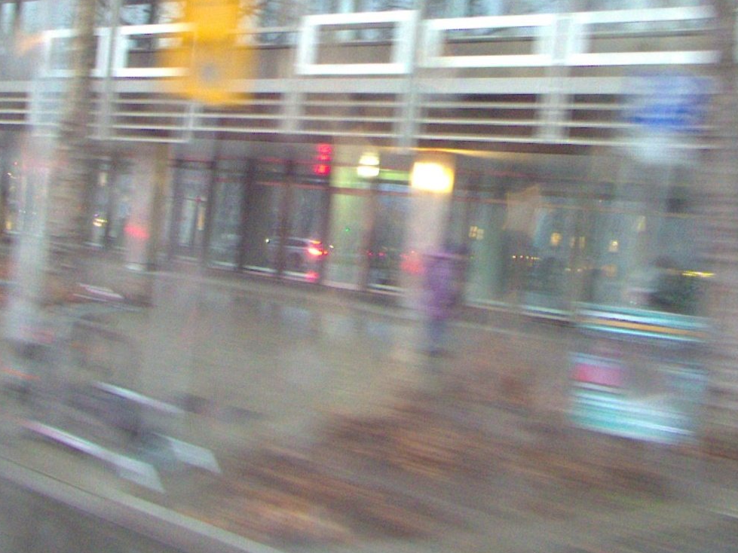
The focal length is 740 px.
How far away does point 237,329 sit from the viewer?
35.8ft

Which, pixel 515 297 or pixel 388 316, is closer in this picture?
pixel 388 316

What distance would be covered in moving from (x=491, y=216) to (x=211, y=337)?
9.56 m

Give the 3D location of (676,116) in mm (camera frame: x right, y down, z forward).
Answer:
(2254, -1138, 5721)

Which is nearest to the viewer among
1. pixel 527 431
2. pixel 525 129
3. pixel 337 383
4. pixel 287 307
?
pixel 527 431

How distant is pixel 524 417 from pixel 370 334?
4.80 meters

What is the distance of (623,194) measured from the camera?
56.8ft

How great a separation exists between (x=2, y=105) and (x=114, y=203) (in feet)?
13.5

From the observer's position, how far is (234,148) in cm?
1775

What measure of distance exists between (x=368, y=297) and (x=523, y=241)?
3.68 metres

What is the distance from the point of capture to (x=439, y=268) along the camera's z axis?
10.4 meters

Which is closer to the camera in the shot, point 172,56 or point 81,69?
point 172,56

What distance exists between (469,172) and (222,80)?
13314 mm

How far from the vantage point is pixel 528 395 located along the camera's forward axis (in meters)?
8.08

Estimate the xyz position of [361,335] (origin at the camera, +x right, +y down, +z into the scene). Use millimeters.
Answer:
(-141, 894, 11799)

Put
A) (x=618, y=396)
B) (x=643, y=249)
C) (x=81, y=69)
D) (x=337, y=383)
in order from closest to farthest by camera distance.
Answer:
1. (x=618, y=396)
2. (x=337, y=383)
3. (x=81, y=69)
4. (x=643, y=249)

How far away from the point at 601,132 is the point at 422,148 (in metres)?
3.23

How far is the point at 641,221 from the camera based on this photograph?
1625 cm

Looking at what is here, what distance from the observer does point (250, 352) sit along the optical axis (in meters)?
9.28

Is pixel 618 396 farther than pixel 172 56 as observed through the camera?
Yes

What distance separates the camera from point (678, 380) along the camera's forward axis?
5478 millimetres

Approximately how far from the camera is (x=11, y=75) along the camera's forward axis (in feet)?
63.7

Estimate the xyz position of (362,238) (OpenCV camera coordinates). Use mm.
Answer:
(-208, -1020, 20861)
